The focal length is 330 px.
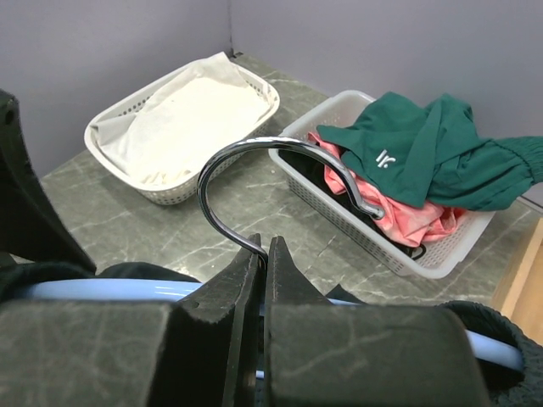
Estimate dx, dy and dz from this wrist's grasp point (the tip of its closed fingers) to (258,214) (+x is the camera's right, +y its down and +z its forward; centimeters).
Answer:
(-3.1, 0.4, 47.2)

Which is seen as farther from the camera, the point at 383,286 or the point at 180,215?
the point at 180,215

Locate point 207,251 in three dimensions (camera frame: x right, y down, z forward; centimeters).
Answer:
(-12.1, 8.5, 57.3)

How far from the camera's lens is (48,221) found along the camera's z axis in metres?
0.192

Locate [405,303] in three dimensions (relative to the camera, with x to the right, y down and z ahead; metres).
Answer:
(0.208, 0.166, 0.544)

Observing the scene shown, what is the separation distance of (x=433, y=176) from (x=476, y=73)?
0.213m

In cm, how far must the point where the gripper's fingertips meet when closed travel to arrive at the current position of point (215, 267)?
43.0

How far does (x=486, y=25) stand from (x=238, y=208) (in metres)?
0.510

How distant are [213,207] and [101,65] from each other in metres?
0.362

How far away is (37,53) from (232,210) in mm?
419

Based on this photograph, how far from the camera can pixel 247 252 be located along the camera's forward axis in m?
0.119

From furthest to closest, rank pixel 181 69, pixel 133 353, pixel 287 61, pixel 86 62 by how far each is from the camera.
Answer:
pixel 287 61, pixel 181 69, pixel 86 62, pixel 133 353

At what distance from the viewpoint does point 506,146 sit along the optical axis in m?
0.506

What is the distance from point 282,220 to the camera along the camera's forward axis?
24.30 inches

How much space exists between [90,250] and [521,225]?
79.8 cm

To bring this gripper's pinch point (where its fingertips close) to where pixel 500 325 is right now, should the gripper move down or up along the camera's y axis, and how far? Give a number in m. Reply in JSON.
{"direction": "down", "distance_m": 0.039}

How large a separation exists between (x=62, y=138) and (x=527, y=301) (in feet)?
2.989

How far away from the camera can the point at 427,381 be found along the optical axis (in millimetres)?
29

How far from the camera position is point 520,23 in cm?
49.8

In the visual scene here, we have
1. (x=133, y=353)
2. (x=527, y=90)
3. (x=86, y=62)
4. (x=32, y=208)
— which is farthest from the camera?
(x=86, y=62)

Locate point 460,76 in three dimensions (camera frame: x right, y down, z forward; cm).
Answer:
(33.2, -22.8, 60.1)

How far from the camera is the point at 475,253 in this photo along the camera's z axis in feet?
1.979

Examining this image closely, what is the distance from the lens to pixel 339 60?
29.08 inches

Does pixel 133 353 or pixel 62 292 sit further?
pixel 62 292

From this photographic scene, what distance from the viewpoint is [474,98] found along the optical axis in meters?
0.610

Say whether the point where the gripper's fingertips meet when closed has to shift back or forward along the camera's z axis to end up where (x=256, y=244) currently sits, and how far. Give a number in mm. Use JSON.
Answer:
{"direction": "back", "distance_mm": 22}
